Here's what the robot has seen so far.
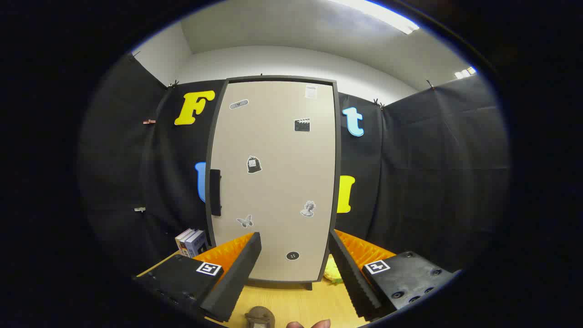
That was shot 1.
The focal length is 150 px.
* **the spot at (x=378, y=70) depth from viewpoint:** 45.5 inches
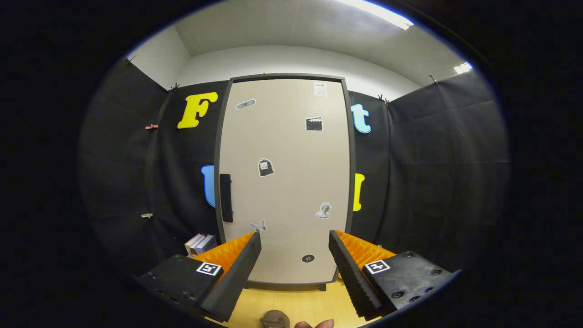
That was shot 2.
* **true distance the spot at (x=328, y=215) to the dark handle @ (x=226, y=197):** 11.5 inches
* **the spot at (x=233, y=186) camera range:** 15.4 inches
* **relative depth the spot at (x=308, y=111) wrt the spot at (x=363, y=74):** -26.5 inches
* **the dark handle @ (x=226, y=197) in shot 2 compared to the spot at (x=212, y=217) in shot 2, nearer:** the dark handle @ (x=226, y=197) in shot 2
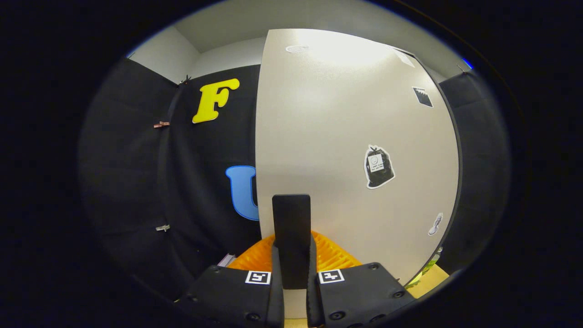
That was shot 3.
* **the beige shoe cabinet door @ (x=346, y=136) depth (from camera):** 7.2 inches
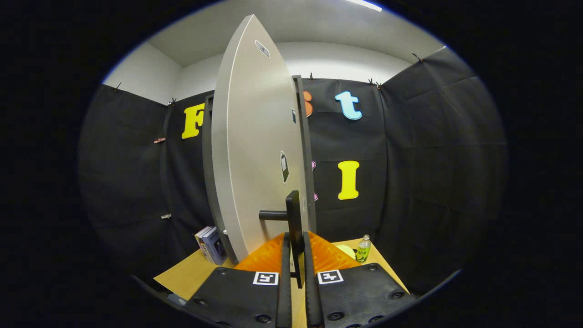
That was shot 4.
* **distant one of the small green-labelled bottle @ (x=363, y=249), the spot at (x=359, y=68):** the spot at (x=359, y=68)
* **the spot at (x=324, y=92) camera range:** 36.1 inches
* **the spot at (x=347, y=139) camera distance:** 37.0 inches
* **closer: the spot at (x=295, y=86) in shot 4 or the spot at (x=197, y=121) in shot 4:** the spot at (x=295, y=86) in shot 4
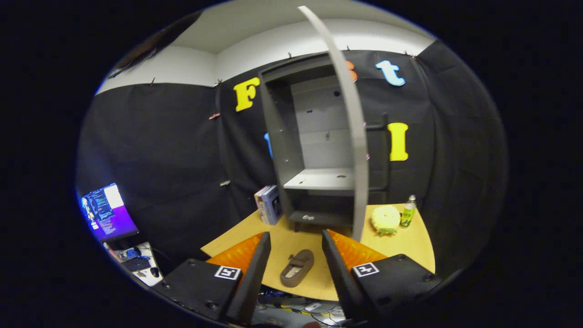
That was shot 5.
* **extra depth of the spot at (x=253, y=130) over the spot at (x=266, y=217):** 9.4 inches
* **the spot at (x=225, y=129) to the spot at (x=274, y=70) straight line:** 35.0 inches
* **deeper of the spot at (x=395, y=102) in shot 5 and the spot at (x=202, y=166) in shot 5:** the spot at (x=202, y=166) in shot 5
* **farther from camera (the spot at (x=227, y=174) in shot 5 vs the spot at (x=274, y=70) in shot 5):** the spot at (x=227, y=174) in shot 5
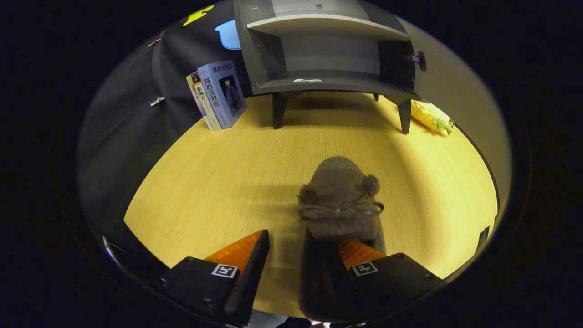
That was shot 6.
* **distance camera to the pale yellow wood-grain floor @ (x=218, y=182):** 10.2 inches
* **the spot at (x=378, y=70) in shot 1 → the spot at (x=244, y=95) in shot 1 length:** 68.5 inches
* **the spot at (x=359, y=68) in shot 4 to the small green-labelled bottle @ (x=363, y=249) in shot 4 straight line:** 59.1 inches
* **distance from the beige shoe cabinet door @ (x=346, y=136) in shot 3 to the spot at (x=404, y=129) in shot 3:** 4.3 inches
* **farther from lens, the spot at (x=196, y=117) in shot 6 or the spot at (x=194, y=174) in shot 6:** the spot at (x=196, y=117) in shot 6
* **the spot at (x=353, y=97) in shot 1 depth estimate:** 42.1 inches
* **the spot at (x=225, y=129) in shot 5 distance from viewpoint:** 47.4 inches
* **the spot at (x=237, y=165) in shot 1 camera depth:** 15.9 inches
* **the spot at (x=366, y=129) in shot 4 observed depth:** 36.9 inches
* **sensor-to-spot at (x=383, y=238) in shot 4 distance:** 36.8 inches
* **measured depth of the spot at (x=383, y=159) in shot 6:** 9.8 inches
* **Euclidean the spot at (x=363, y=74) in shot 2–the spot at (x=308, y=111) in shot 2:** 51.0 inches
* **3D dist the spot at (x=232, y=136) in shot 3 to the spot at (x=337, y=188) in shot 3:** 26.9 inches
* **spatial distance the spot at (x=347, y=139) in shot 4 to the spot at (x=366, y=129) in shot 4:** 7.1 inches
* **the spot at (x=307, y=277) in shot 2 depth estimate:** 15.5 inches
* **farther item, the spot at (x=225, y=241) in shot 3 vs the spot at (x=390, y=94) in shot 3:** the spot at (x=225, y=241) in shot 3
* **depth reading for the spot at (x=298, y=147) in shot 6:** 11.8 inches
